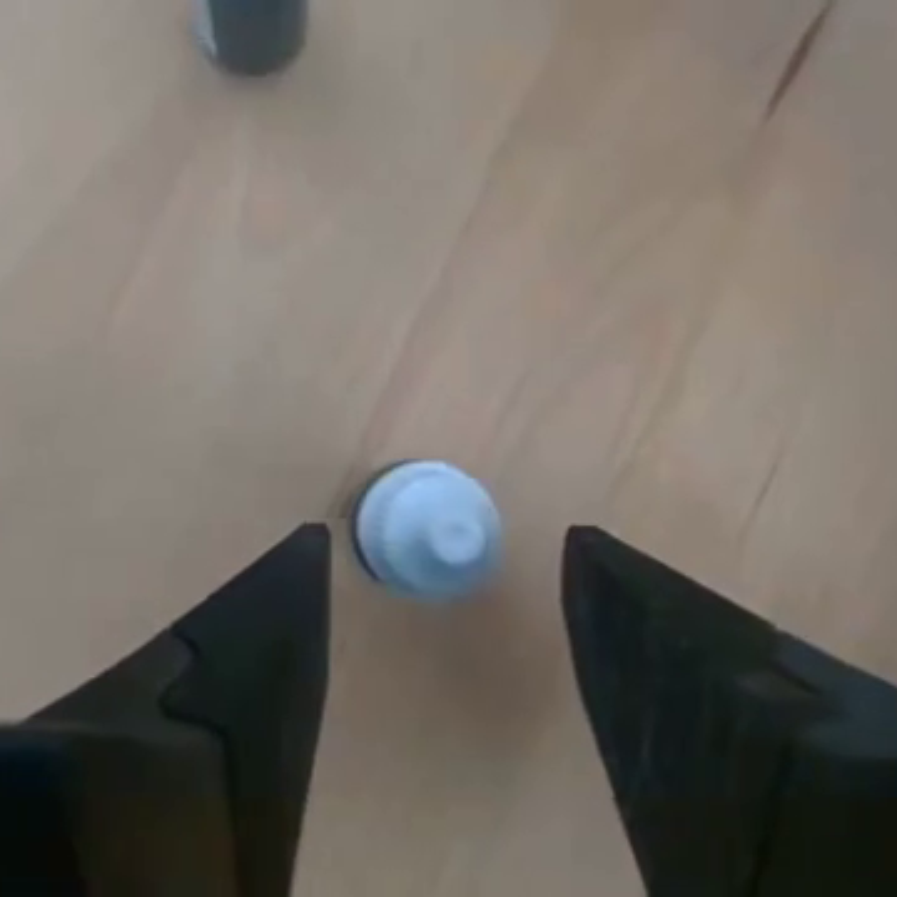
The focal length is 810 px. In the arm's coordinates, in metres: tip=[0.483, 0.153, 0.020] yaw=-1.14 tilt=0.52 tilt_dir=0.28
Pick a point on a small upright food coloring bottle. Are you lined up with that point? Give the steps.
Small upright food coloring bottle: pixel (429, 529)
Spot straight below the gripper: (443, 587)
Offset right in the image: about -0.002 m
Offset up in the image: about 0.008 m
Image right, in the arm's axes = (cos(yaw), sin(yaw)) = (cos(-1.14), sin(-1.14)) = (0.418, -0.909)
Image up, in the arm's axes = (-sin(yaw), cos(yaw)) = (0.909, 0.418)
Move = offset right * image right + offset up * image up = -0.002 * (0.418, -0.909) + 0.008 * (0.909, 0.418) = (0.006, 0.005) m
Goal = tip + move = (0.483, 0.153) + (0.006, 0.005) = (0.489, 0.158) m
Distance to move = sqrt(0.006^2 + 0.005^2) = 0.008 m
Lined up (within 0.02 m)? 0.008 < 0.02, so yes
